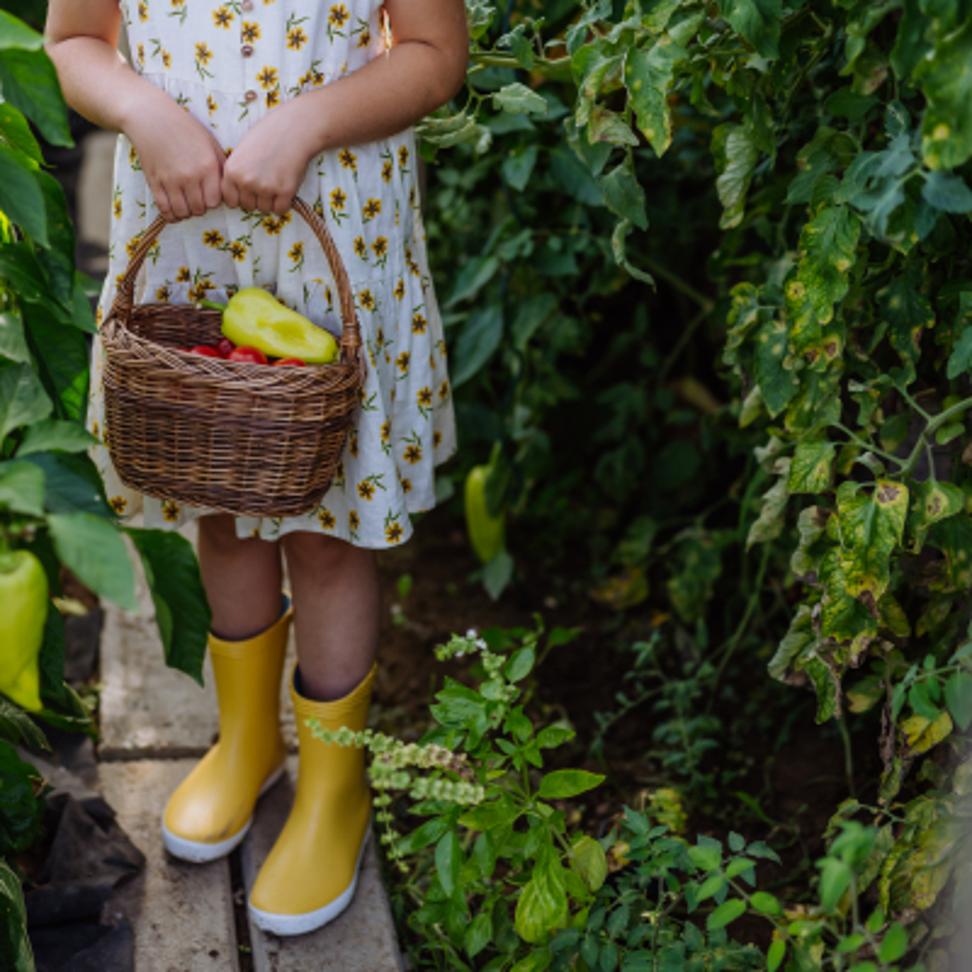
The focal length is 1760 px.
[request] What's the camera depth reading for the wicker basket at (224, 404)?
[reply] 1.40 m.
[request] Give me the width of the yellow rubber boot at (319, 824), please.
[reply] 0.07 m.
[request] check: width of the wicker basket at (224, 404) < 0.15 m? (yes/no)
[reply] No.
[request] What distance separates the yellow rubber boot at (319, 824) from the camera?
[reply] 1.70 m.
